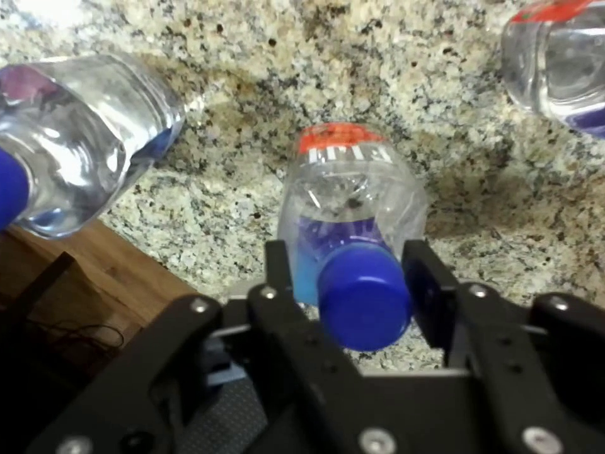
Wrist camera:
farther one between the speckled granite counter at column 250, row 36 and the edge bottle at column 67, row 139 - the speckled granite counter
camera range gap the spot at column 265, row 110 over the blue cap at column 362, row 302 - 14.8 cm
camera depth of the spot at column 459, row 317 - 12.5 cm
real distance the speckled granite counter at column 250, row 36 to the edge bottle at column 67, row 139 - 15.7 cm
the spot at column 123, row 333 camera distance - 140.6 cm
